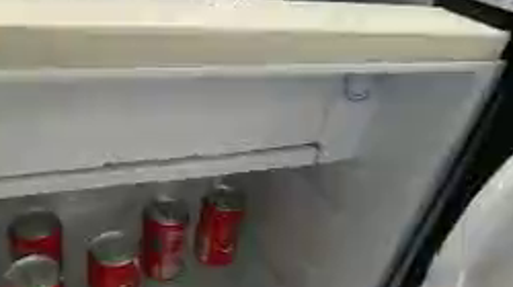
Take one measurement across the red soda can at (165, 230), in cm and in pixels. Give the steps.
Real size ~ 10.7 cm
Edges: (165, 195), (165, 279)
Apparent size = 279 - 195 = 84 px
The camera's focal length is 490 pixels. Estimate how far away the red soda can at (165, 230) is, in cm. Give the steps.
Distance = focal length * real size / apparent size = 490 * 10.7 / 84 = 62.4 cm
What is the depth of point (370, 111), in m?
0.459
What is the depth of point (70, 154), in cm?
36.5
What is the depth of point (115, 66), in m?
0.248
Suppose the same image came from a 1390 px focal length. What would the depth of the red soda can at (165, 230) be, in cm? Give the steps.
Distance = focal length * real size / apparent size = 1390 * 10.7 / 84 = 177.1 cm
